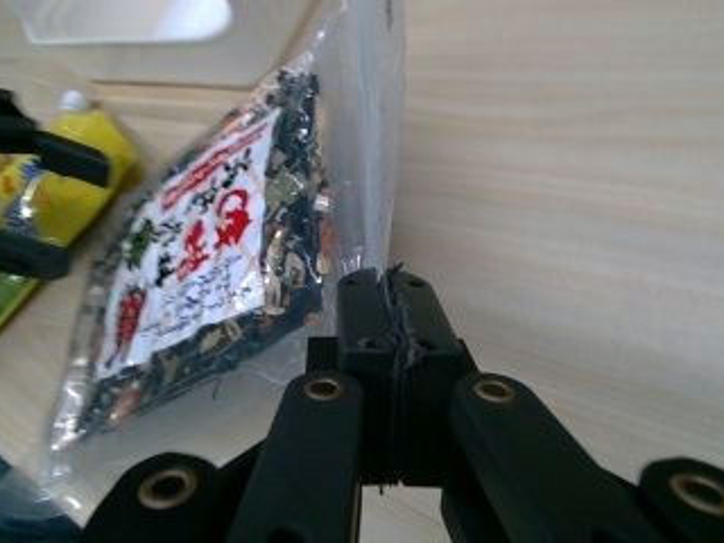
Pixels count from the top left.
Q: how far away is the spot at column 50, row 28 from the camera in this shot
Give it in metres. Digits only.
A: 0.351
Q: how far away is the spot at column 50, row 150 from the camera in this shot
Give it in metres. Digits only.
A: 0.262
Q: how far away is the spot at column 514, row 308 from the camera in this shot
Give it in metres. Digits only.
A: 0.198
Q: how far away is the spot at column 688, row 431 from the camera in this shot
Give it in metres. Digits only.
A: 0.163
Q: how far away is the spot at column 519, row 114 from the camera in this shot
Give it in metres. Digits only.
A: 0.237
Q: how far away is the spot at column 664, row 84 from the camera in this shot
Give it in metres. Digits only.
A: 0.218
